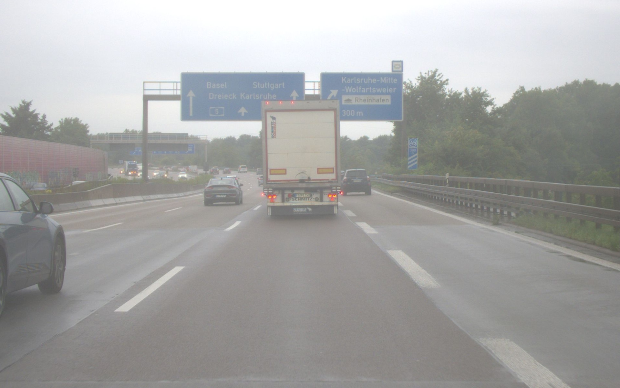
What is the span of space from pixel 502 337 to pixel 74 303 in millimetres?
5411

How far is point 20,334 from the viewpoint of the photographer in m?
10.7

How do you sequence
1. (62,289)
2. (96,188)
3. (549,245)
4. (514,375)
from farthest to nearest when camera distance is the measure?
(96,188), (549,245), (62,289), (514,375)

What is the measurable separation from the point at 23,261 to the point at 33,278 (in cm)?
75

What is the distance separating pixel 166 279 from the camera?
1638 cm

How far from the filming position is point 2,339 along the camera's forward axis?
33.9ft

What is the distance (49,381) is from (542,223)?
21489mm

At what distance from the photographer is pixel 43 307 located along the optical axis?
13.0 metres

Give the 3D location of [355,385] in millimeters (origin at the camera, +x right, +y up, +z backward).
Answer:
(346, -1413, -8050)

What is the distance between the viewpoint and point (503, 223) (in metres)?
31.3

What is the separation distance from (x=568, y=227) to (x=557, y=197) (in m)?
3.46

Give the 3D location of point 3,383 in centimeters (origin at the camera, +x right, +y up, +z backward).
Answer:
(-224, -141, -814)

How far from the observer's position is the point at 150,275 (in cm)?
1707

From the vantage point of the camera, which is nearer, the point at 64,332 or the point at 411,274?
the point at 64,332

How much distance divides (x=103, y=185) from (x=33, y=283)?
1947 inches

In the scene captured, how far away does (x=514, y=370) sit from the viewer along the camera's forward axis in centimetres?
860

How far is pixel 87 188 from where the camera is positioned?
54.6 metres

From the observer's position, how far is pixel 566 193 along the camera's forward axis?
90.9ft

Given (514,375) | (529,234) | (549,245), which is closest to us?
(514,375)

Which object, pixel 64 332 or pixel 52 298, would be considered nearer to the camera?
pixel 64 332

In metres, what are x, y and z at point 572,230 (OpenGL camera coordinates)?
(5.98, -0.91, -25.01)

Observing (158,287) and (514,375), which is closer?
(514,375)

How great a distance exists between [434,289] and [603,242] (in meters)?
8.36
